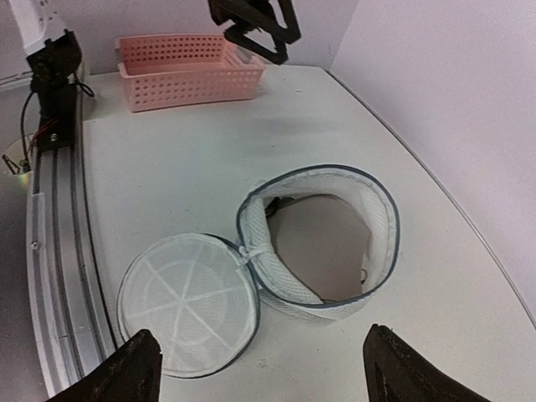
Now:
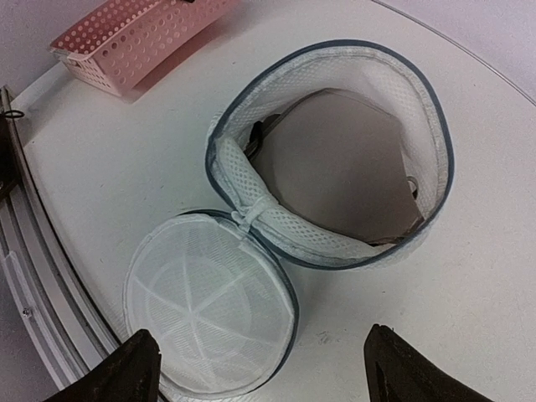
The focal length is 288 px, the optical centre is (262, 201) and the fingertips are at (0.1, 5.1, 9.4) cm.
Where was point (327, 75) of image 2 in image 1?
[337, 186]
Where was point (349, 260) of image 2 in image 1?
[306, 303]
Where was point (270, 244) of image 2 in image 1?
[257, 277]
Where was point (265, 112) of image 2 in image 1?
[286, 193]
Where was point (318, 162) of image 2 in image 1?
[308, 238]
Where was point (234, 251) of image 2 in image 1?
[231, 272]
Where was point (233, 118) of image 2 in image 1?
[269, 188]
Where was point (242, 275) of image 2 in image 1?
[230, 289]
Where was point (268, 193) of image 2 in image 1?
[270, 243]
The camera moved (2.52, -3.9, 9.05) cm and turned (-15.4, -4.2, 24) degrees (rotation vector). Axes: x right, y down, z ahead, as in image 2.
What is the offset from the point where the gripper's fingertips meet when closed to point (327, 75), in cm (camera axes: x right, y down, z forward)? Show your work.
In image 1: (337, 186)
Lens distortion: too large to triangulate
Depth ≈ 19.8 cm
Right of the camera ≈ 4.9 cm
Down from the camera ≈ -9.4 cm
From the fingertips = (right, down, depth) − fingertips = (4.9, -9.4, 19.8) − (0.1, 5.1, 9.4) = (4.8, -14.5, 10.4) cm
Between the fingers? no
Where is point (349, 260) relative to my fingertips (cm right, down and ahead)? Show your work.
In image 1: (306, 303)
Lens distortion: small
Corrected for the turn = (306, 303) rotated by (15.4, 4.2, -24) degrees = (346, 195)
Disparity in y = 195 − 260 = -65 px
Pixels from centre = 195 − 201 = -6 px
Depth = (focal length × move down − pixels from centre × move ahead) ÷ disparity = (288 × (-3.9) − (-6) × 9.05) ÷ (-65) = (-1123.2 − (-54.3)) ÷ (-65) = -1068.9 ÷ (-65) = 16.4 cm
Right of the camera ≈ 5.2 cm
Down from the camera ≈ 3.5 cm
From the fingertips = (right, down, depth) − fingertips = (5.2, 3.5, 16.4) − (0.1, 5.1, 9.4) = (5.1, -1.6, 7.0) cm
Between the fingers? no
